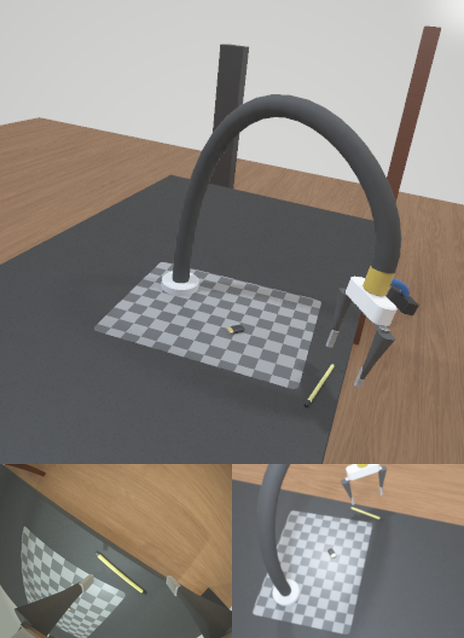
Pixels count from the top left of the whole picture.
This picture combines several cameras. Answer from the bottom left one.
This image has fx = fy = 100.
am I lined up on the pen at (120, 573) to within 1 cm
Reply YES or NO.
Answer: NO
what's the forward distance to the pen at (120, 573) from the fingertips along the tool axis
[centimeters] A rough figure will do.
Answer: 5 cm in the pointing direction.
